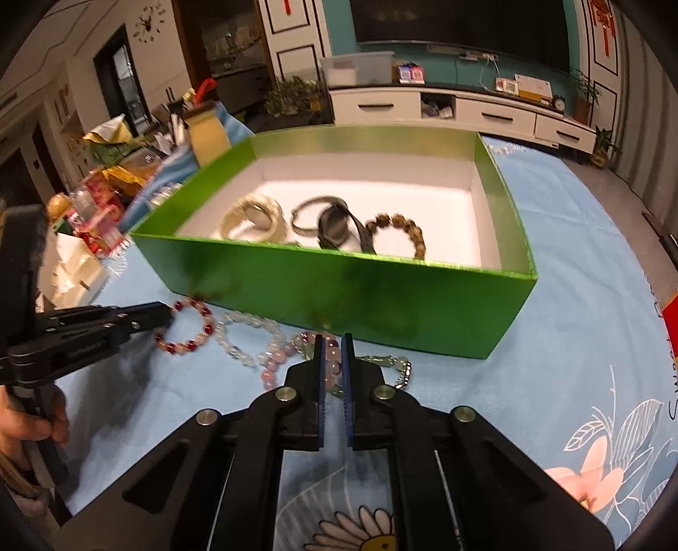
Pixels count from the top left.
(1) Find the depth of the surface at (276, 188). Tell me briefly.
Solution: From where the picture was taken, the surface at (276, 188) is about 12.6 inches away.
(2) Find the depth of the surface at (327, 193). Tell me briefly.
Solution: From where the picture was taken, the surface at (327, 193) is about 11.4 inches away.
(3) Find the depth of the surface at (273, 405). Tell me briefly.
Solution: From where the picture was taken, the surface at (273, 405) is about 2.8 inches away.
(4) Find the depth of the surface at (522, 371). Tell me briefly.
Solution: From where the picture was taken, the surface at (522, 371) is about 4.8 inches away.
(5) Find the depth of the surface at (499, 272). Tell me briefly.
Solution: From where the picture was taken, the surface at (499, 272) is about 3.4 inches away.
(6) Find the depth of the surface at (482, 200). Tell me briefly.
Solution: From where the picture was taken, the surface at (482, 200) is about 7.7 inches away.
